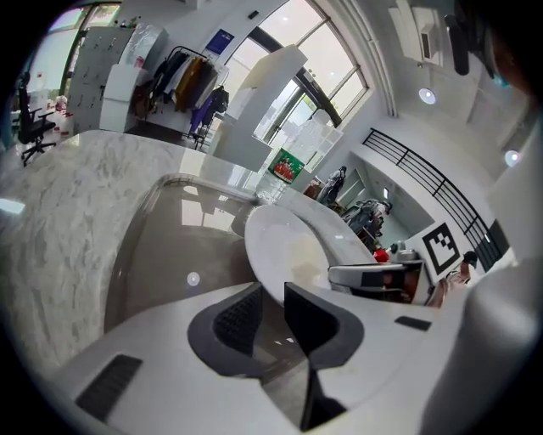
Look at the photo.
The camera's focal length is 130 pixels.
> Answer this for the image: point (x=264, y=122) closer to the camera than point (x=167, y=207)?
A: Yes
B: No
B
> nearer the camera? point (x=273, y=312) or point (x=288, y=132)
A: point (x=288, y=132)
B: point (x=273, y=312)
B
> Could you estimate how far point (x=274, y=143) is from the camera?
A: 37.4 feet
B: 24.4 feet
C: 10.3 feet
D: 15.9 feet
C
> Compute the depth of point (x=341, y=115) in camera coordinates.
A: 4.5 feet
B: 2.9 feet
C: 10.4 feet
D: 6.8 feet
C
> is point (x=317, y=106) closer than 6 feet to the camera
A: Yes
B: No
B
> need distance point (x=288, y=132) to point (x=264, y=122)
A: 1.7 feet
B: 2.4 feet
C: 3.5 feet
B
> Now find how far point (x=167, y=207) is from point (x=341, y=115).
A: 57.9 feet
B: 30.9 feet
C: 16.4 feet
C
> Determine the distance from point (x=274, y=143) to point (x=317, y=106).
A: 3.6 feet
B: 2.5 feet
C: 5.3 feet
C
